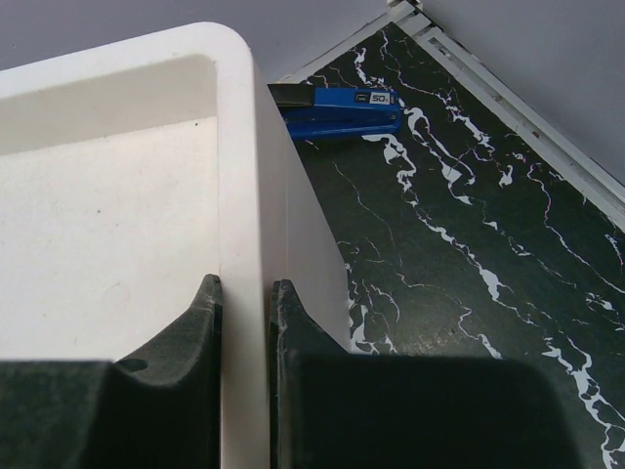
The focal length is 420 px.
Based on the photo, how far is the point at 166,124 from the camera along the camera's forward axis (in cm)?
19.1

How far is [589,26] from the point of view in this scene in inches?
14.03

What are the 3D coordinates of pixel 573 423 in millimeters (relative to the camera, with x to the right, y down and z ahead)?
(195, 142, 331)

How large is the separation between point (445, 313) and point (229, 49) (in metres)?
0.297

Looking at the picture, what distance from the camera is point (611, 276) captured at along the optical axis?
36.5 cm

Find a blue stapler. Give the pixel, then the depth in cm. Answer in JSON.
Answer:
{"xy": [344, 103], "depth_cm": 42.3}

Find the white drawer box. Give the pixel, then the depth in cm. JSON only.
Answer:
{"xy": [235, 147], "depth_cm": 14.2}

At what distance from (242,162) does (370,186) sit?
30.0 centimetres

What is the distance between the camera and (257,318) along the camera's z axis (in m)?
0.105

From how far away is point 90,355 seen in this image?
0.544ft

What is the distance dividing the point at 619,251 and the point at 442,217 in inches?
5.53

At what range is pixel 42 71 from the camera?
166 millimetres

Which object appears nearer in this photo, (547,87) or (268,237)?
(268,237)

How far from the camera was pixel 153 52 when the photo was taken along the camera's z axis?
15.8 centimetres

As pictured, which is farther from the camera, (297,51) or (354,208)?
(297,51)

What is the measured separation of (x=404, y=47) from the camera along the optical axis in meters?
0.483

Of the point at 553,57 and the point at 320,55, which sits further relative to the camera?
the point at 320,55

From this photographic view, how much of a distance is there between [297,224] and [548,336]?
10.60 inches

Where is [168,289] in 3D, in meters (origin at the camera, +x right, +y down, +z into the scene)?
(-0.059, 0.023, 0.169)
